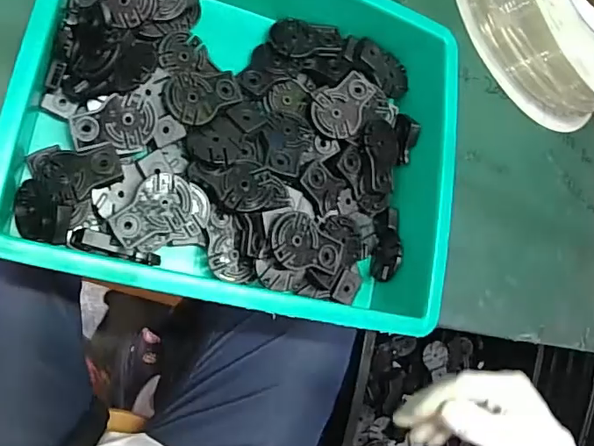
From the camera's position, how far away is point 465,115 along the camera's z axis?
1.829 ft

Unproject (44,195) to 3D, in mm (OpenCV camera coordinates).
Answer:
(-170, -19, 339)

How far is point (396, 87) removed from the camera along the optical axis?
1.587ft

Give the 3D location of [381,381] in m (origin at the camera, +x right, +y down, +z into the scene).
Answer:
(0.123, 0.215, 0.723)

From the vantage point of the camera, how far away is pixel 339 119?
441 millimetres

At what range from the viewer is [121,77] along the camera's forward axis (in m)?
0.352

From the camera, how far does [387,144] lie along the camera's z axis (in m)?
0.457

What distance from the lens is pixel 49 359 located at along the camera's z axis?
439mm

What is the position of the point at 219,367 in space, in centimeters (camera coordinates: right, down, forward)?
(-7.3, 14.2, 52.0)

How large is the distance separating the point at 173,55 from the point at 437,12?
12.40 inches

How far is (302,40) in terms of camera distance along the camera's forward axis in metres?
0.445

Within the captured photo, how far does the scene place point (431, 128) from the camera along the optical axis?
1.482 feet

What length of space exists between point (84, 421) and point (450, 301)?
1.237ft

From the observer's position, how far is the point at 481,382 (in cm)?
36.2
